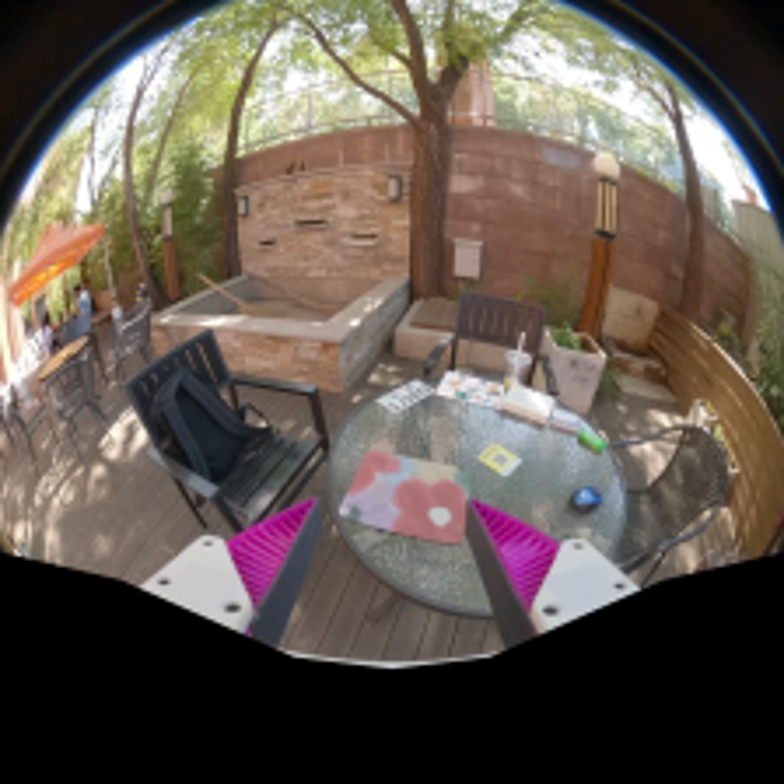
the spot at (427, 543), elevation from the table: 0mm
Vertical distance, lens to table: 528mm
